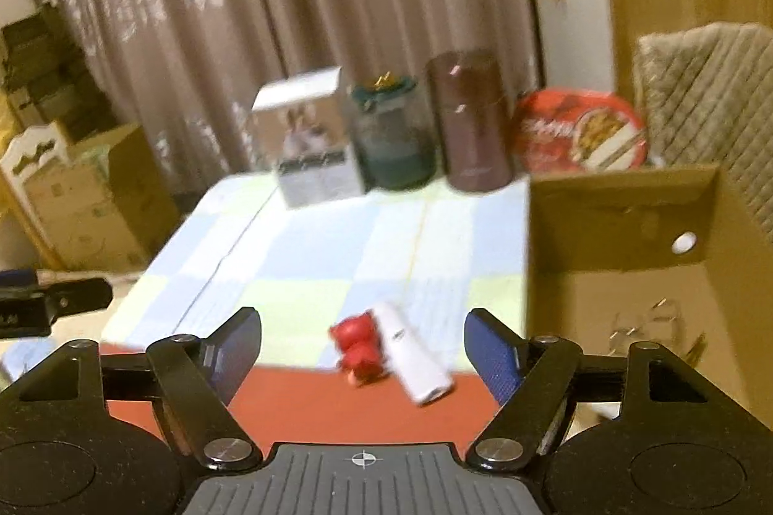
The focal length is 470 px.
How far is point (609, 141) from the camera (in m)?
0.571
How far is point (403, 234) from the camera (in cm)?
62.9
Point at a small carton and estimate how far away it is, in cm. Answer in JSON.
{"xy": [300, 114], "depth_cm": 66.5}
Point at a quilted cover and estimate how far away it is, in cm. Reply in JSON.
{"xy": [740, 97], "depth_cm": 54.2}
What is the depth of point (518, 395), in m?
0.072
